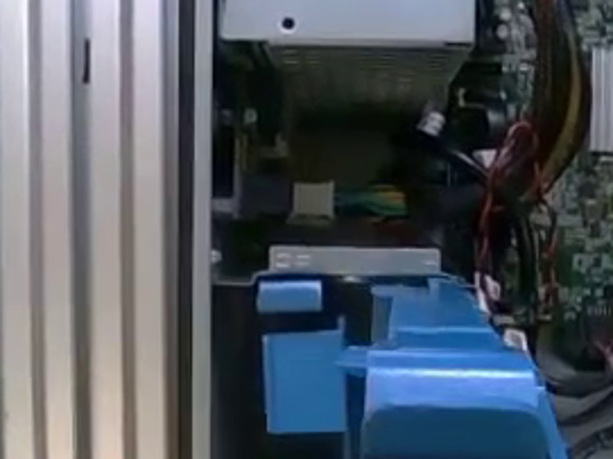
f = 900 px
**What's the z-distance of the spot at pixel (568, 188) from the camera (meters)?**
0.361 meters.

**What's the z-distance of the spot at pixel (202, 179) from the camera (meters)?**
0.218 meters.

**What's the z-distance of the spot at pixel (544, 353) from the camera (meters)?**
0.364 meters.

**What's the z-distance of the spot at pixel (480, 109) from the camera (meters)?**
0.348 meters.

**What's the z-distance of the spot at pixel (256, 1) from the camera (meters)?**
0.221 meters.

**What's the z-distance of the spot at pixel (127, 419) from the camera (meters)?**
0.381 meters.

